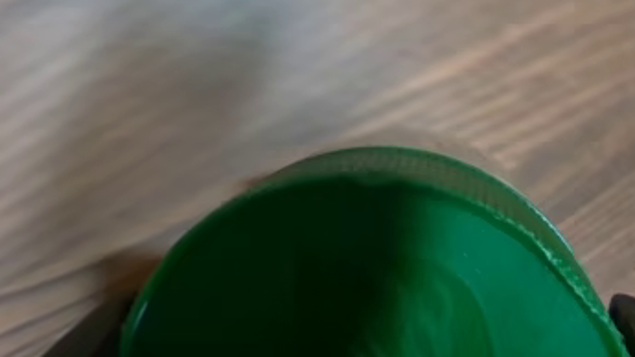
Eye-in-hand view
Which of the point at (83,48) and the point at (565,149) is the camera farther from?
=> the point at (565,149)
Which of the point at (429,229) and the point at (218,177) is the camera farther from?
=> the point at (218,177)
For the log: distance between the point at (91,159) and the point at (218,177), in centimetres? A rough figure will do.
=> 5 cm
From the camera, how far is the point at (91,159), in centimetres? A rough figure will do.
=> 22 cm
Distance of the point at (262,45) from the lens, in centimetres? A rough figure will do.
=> 23 cm
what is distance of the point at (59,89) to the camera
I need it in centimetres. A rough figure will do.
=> 22 cm
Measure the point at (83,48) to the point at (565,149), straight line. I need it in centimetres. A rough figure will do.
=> 20 cm
